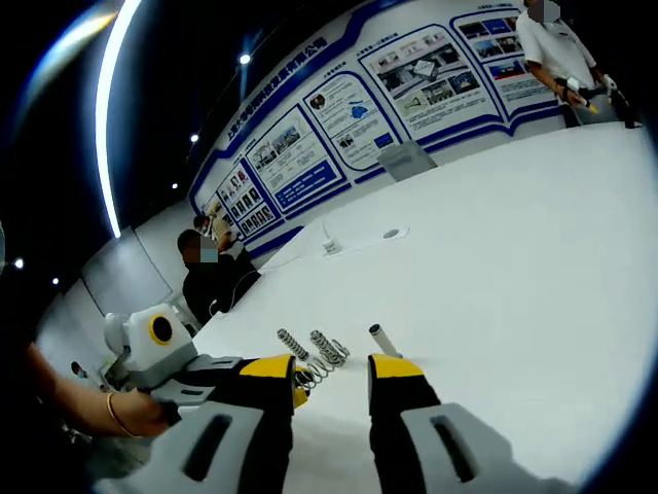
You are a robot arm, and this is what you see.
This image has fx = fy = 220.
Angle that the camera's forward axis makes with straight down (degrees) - 74 degrees
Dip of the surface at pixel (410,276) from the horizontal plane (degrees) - 0 degrees
